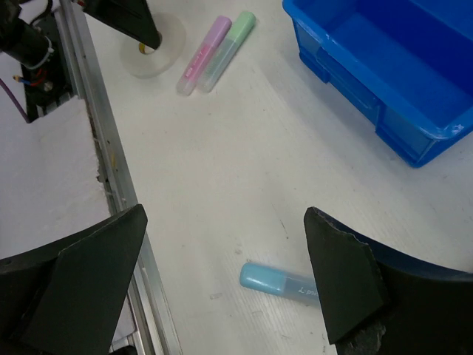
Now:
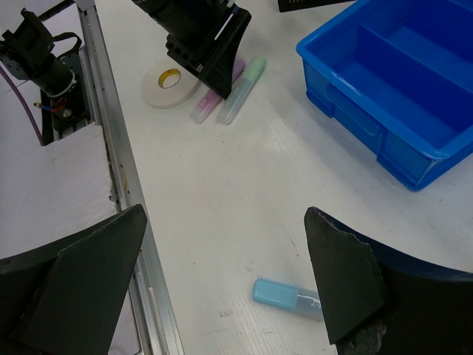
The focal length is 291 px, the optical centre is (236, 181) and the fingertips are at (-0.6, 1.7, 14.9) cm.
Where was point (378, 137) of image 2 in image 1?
[375, 109]
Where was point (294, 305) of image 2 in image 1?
[282, 289]
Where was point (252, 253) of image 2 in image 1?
[241, 235]
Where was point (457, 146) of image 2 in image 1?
[463, 123]
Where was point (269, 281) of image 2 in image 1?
[258, 265]
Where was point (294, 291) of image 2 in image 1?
[282, 276]
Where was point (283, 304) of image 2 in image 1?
[271, 288]
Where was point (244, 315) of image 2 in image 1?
[234, 298]
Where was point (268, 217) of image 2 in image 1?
[257, 198]
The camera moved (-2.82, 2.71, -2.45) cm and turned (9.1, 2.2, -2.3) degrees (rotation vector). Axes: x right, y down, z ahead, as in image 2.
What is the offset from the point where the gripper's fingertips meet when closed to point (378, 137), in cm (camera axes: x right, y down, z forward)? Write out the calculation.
Same point in image 1: (375, 109)
Lens distortion: small
Corrected for the turn = (375, 109) rotated by (-9.1, -2.2, 2.3) degrees = (360, 163)
Parallax in y = 163 − 137 = 26 px
Pixels from centre = 163 − 181 = -18 px
Depth = (focal length × move down − pixels from centre × move ahead) ÷ parallax = (291 × 2.71 − (-18) × (-2.45)) ÷ 26 = (788.61 − 44.1) ÷ 26 = 744.51 ÷ 26 = 28.6 cm
Right of the camera ≈ 14.2 cm
Down from the camera ≈ -4.5 cm
From the fingertips = (right, down, depth) − fingertips = (14.2, -4.5, 28.6) − (-0.6, 1.7, 14.9) = (14.8, -6.2, 13.7) cm
Would closing now pinch that exact spot? no
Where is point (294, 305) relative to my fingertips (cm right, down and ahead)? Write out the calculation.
Same point in image 1: (282, 289)
Lens distortion: small
Corrected for the turn = (282, 289) rotated by (-9.1, -2.2, 2.3) degrees = (268, 346)
Parallax in y = 346 − 305 = 41 px
Pixels from centre = 346 − 181 = 165 px
Depth = (focal length × move down − pixels from centre × move ahead) ÷ parallax = (291 × 2.71 − 165 × (-2.45)) ÷ 41 = (788.61 − (-404.25)) ÷ 41 = 1192.86 ÷ 41 = 29.1 cm
Right of the camera = (x − centre x) × depth ÷ focal length = (294 − 236) × 29.1 ÷ 291 = 5.8 cm
Down from the camera = (y − centre y) × depth ÷ focal length = (305 − 181) × 29.1 ÷ 291 = 12.4 cm
From the fingertips = (right, down, depth) − fingertips = (5.8, 12.4, 29.1) − (-0.6, 1.7, 14.9) = (6.4, 10.7, 14.2) cm
Would closing now pinch that exact spot? no
